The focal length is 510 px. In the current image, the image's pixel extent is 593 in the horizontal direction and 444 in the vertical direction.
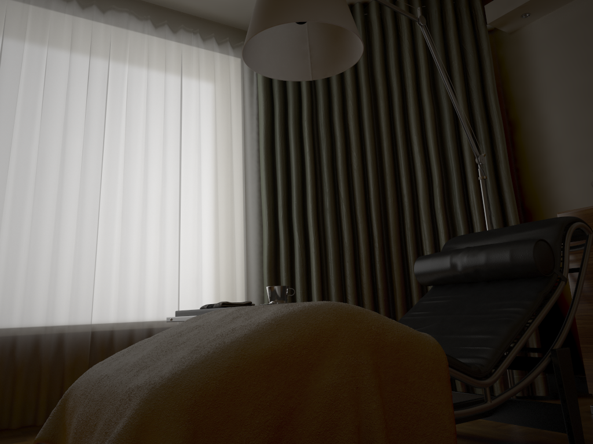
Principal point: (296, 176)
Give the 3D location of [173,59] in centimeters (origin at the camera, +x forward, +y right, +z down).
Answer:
(324, -78, -74)

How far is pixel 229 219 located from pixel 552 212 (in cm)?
190

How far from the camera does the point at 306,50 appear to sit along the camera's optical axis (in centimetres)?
211

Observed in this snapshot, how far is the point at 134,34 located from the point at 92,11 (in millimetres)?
262

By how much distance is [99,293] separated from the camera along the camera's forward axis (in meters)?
2.67

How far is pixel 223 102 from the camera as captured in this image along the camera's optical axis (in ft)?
11.0

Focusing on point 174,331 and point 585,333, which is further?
point 585,333

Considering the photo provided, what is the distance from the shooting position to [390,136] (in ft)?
10.5

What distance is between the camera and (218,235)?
121 inches

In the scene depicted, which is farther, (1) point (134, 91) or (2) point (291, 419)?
(1) point (134, 91)

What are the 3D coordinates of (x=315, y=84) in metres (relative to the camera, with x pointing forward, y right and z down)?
(3.36, 0.13, -0.60)

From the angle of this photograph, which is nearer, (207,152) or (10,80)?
(10,80)

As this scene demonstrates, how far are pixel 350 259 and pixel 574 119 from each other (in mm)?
1493

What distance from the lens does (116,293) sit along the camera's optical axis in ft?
8.89

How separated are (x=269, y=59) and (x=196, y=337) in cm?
120

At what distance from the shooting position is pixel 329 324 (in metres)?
1.17

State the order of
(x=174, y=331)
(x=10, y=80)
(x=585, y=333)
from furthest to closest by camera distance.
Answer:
(x=10, y=80) → (x=585, y=333) → (x=174, y=331)

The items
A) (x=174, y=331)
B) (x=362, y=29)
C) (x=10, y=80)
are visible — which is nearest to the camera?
(x=174, y=331)

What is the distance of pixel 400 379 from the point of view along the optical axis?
48.6 inches

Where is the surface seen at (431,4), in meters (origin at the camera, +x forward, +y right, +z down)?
(3.34, 0.88, -1.12)

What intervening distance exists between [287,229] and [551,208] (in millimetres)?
1540

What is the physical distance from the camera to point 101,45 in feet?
9.81

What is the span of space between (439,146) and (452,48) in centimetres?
63
